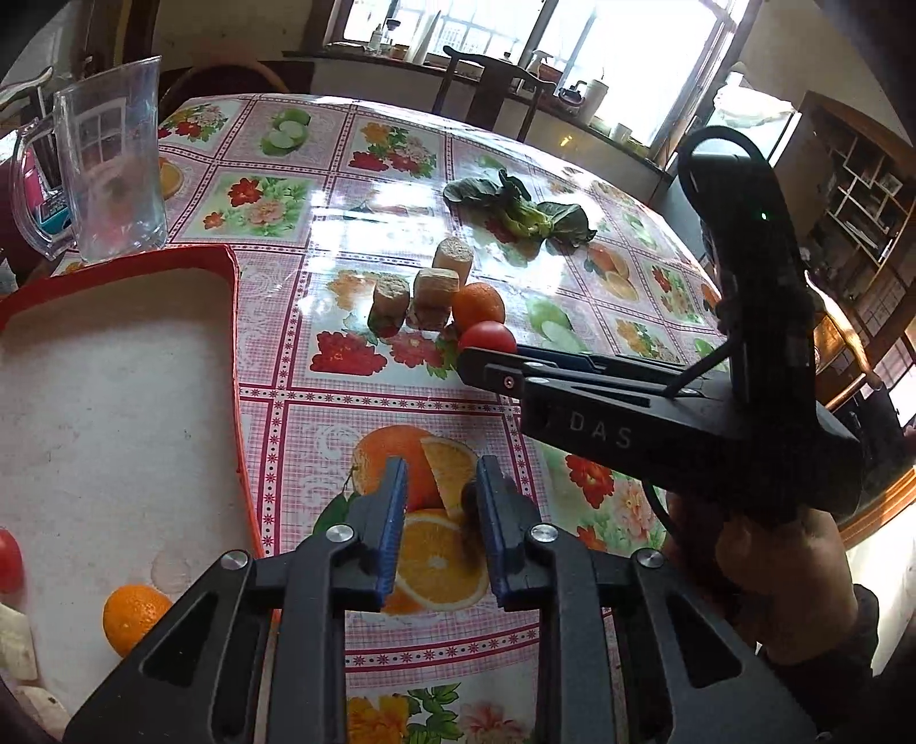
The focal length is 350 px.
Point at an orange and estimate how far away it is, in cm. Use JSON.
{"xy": [475, 303], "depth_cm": 20.4}
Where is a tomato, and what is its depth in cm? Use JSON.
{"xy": [488, 334], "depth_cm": 18.8}
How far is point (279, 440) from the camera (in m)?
0.148
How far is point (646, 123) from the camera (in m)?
1.217
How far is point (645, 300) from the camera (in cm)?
35.7
